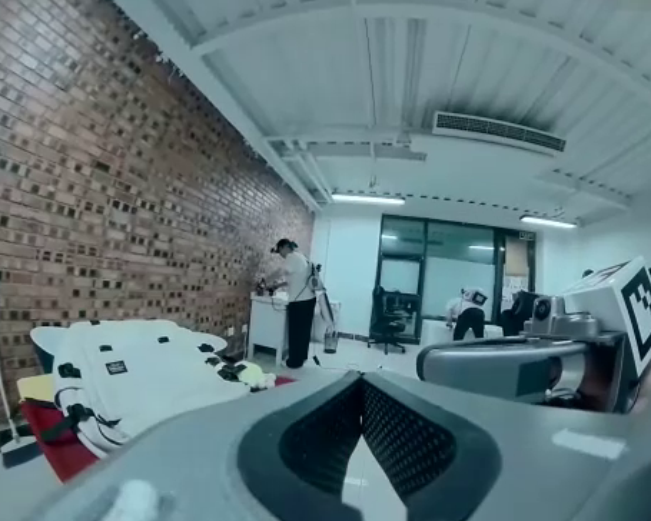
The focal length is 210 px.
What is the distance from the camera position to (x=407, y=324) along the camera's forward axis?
3861 millimetres

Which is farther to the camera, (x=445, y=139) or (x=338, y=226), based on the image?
(x=338, y=226)

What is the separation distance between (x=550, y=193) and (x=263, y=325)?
4.79m

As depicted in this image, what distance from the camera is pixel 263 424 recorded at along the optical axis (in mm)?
59

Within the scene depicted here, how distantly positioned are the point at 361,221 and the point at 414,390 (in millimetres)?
4437

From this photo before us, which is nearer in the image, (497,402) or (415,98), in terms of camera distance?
(497,402)

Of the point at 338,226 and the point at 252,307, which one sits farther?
the point at 338,226

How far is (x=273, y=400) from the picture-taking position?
7.6 cm

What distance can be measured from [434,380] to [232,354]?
2643 mm

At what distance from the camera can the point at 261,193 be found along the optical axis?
2.63m

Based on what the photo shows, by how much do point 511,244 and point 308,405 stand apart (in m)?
5.42

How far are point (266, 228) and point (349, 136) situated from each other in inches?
60.22

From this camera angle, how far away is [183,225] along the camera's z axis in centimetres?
161.7

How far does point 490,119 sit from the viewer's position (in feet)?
4.63

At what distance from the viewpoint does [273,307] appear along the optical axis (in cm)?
256.6

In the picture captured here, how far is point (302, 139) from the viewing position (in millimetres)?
2378

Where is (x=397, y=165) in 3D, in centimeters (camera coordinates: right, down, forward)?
(103.0, -142.6, 294.0)

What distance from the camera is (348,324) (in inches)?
158.14

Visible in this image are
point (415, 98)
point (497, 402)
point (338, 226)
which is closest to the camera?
point (497, 402)

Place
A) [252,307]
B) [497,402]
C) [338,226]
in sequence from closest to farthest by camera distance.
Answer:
1. [497,402]
2. [252,307]
3. [338,226]

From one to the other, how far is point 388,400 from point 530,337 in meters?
0.15

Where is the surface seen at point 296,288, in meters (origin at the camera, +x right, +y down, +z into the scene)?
(-0.332, 0.319, 2.485)

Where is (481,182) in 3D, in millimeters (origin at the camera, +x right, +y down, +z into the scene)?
(2404, -1260, 2759)
